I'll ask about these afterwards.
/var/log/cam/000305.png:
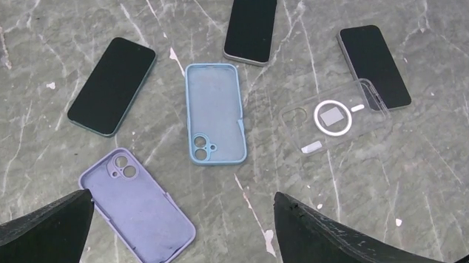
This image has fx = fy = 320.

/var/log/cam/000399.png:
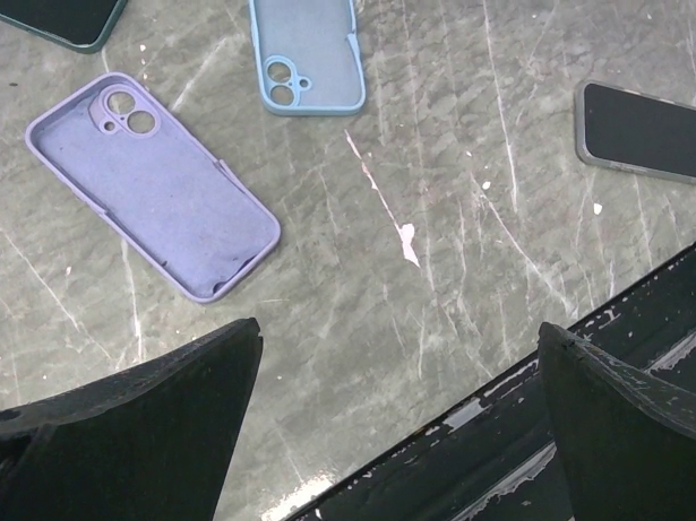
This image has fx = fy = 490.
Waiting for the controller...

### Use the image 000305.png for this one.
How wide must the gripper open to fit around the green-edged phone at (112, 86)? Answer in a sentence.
The true width of the green-edged phone at (112, 86) is 7.1 centimetres.

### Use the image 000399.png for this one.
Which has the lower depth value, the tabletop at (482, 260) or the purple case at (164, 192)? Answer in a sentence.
In the depth comparison of the tabletop at (482, 260) and the purple case at (164, 192), the closer one is the purple case.

